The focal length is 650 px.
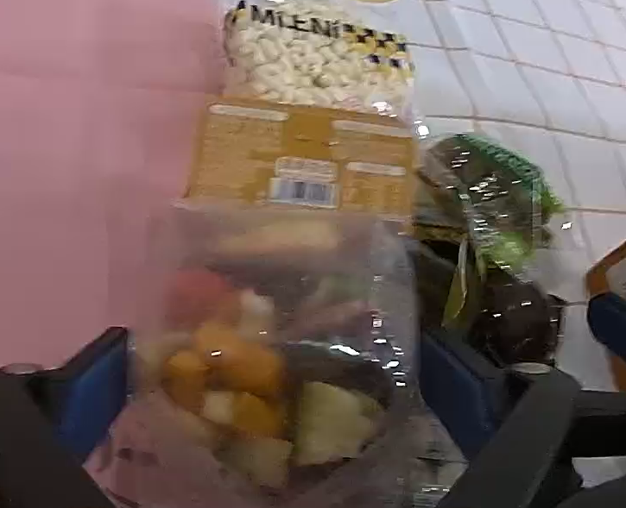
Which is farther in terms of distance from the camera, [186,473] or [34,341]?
[34,341]

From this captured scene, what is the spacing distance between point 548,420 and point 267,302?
0.219 ft

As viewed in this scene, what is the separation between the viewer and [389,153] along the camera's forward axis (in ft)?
0.611

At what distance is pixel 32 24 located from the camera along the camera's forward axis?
0.229m

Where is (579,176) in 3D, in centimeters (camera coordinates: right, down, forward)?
(13.7, -3.7, 30.8)

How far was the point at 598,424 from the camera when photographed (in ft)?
0.299

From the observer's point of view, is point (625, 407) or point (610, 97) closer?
point (625, 407)

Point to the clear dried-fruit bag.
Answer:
[275, 371]

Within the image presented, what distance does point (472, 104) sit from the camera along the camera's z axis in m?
0.300

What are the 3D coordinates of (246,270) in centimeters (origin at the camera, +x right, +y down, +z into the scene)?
(-1.4, 0.4, 13.9)

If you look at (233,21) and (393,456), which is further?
(233,21)

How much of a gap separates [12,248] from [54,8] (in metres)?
0.112

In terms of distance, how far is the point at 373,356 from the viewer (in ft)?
0.433

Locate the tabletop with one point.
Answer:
[534, 25]

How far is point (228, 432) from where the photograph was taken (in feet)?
0.419

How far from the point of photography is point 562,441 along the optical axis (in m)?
0.081

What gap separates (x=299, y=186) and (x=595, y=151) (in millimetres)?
220

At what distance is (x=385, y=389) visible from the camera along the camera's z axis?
131 millimetres

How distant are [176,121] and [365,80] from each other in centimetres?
7.7
